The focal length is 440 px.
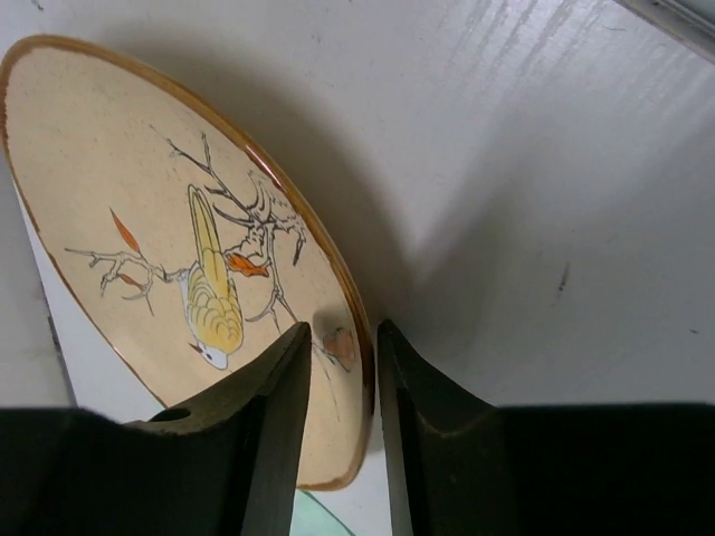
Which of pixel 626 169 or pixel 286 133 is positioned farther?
pixel 286 133

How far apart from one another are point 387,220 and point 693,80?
0.078 metres

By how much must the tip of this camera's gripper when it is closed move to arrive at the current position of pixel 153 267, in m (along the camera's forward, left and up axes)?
(0.049, 0.088, 0.021)

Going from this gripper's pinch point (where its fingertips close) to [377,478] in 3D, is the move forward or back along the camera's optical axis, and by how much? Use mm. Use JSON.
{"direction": "forward", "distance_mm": 68}

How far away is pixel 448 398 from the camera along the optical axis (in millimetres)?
82

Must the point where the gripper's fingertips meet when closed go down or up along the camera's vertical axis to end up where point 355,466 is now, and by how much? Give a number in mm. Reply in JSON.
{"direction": "down", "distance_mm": 56}

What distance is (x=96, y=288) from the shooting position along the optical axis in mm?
230

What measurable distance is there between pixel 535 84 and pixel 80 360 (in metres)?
0.486

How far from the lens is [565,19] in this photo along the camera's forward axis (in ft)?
0.278

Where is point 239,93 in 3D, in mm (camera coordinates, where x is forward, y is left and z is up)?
(140, 38, 57)

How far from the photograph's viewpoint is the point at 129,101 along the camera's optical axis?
14.0 centimetres

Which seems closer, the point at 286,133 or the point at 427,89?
the point at 427,89

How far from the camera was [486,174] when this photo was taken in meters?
0.109

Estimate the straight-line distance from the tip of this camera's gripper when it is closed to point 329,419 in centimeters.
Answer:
4.3

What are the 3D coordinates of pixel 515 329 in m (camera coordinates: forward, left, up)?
(0.127, -0.045, -0.017)

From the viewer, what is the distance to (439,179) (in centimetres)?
11.6

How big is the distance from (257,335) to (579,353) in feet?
0.384

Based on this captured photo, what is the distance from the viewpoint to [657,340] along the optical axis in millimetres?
105

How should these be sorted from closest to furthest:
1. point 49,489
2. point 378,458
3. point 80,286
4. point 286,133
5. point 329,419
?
point 49,489 → point 286,133 → point 329,419 → point 378,458 → point 80,286

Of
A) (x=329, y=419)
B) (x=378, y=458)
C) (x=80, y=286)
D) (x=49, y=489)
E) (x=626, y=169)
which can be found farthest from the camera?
(x=80, y=286)

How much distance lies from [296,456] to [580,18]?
118mm

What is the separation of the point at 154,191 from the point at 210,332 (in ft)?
0.221

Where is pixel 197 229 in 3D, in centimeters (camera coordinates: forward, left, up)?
(16.4, 6.0, 1.6)

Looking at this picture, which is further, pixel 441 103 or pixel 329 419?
pixel 329 419

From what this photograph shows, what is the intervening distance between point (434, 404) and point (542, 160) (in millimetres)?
60

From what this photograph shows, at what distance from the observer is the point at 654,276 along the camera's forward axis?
98 millimetres

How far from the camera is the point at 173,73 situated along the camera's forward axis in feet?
0.499
